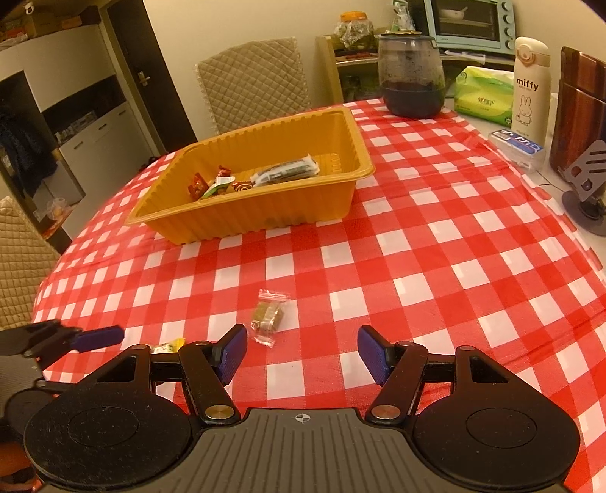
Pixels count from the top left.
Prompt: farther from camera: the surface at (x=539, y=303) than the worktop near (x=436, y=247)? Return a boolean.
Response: False

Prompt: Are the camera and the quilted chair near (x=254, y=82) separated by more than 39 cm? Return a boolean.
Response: True

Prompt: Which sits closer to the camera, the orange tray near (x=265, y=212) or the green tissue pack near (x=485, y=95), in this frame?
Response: The orange tray

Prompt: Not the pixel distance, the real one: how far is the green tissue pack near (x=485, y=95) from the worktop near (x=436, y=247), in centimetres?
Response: 40.2 cm

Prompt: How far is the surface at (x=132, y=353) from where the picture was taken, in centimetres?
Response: 7.8 cm

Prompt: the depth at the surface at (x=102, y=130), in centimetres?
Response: 192.1 cm

